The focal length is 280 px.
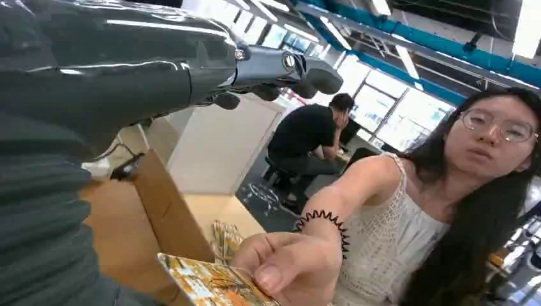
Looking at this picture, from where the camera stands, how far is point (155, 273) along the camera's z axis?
261mm

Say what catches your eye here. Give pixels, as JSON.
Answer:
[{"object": "card", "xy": [208, 284]}]
